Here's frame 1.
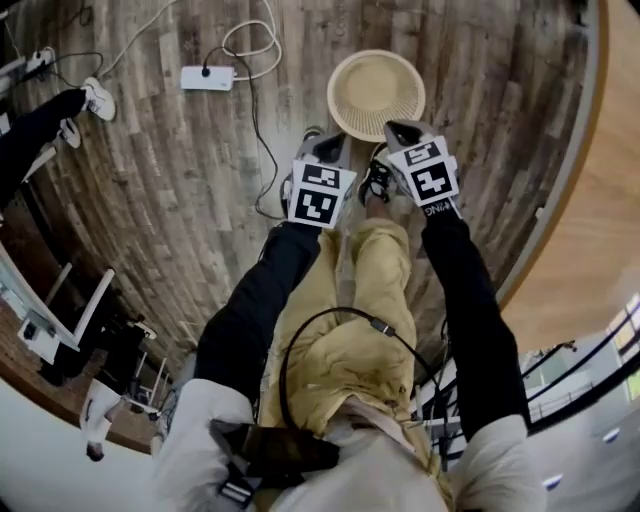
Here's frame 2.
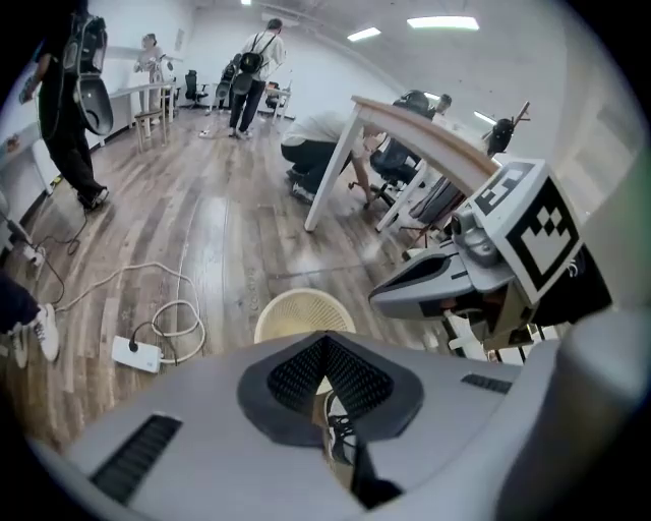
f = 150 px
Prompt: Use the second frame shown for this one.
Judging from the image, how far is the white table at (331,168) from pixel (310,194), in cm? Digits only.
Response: 51.0

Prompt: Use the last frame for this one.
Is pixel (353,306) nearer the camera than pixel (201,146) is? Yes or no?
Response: Yes

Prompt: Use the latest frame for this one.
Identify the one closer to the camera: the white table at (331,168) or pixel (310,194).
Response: white table at (331,168)

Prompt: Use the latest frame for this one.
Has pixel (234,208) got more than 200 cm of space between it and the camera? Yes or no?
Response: No

